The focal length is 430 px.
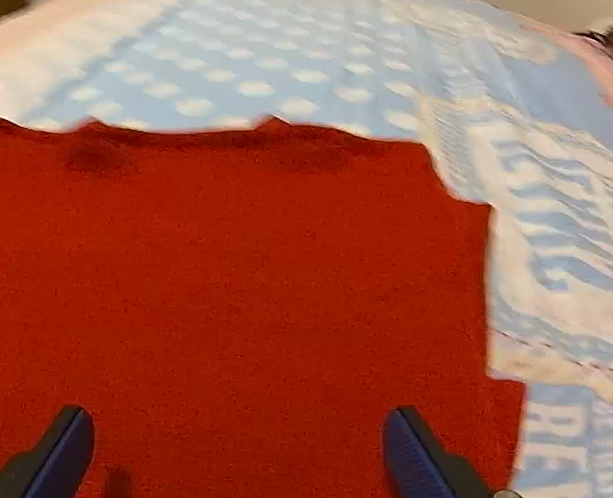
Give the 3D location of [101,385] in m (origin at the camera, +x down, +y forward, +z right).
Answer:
(0.053, 0.147, -0.079)

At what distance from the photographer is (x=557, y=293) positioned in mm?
222

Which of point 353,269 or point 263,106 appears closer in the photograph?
point 353,269

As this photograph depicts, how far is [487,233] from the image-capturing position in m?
0.222

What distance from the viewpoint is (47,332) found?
0.539 ft

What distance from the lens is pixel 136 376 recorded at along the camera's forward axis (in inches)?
6.05

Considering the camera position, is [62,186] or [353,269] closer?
[353,269]

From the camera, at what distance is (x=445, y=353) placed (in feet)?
0.556

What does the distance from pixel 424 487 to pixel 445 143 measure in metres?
0.289

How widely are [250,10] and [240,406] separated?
0.648 metres

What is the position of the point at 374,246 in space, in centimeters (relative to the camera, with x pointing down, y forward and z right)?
(-0.1, 21.8, 3.5)

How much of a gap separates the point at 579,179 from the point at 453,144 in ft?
0.401

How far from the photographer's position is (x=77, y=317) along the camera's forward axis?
0.173 meters

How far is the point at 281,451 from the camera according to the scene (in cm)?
13.5

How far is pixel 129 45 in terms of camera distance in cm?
49.0

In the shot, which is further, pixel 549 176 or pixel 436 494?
pixel 549 176

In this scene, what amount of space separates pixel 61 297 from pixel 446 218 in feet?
0.668
